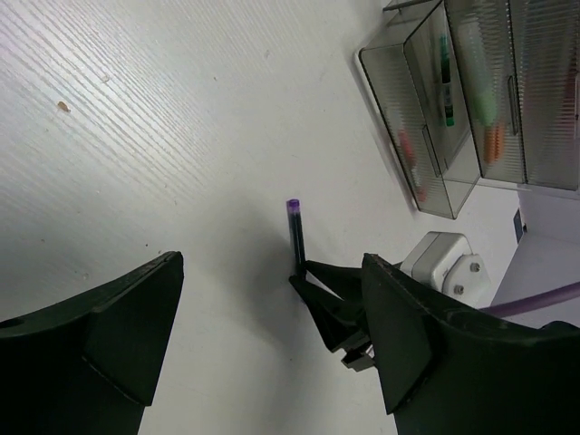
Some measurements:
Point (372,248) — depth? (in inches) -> Approximately 17.2 inches.
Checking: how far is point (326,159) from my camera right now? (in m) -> Approximately 0.351 metres.
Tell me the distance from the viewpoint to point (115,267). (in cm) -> Approximately 24.1 centimetres.
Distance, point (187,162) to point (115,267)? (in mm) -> Approximately 88 millimetres.
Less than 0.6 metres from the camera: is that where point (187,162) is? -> Yep.
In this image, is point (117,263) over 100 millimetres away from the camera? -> Yep.
